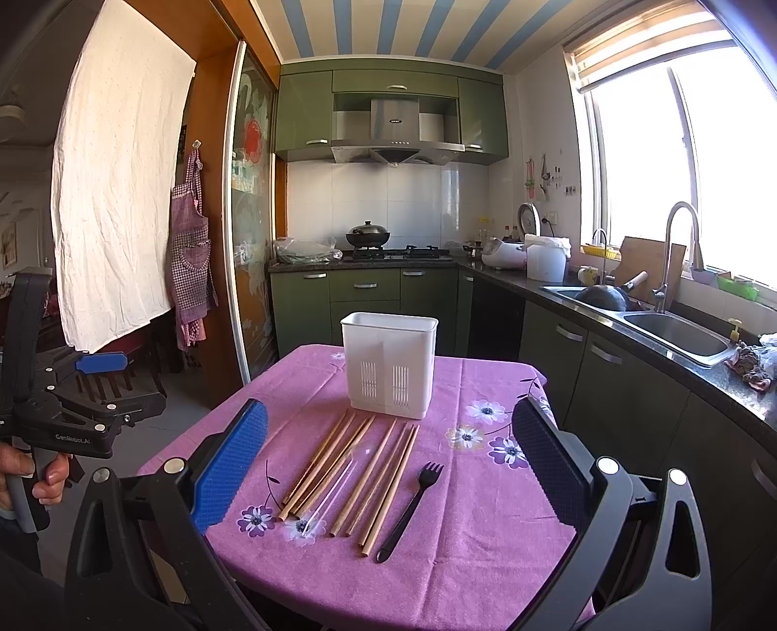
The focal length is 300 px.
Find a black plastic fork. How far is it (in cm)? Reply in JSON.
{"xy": [413, 505], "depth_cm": 30.4}
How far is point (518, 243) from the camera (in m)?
1.570
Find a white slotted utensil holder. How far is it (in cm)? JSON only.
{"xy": [389, 372], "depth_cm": 46.0}
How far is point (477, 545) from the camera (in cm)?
24.0
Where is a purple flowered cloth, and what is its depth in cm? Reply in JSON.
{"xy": [486, 558], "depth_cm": 22.2}
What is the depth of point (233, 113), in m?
1.077
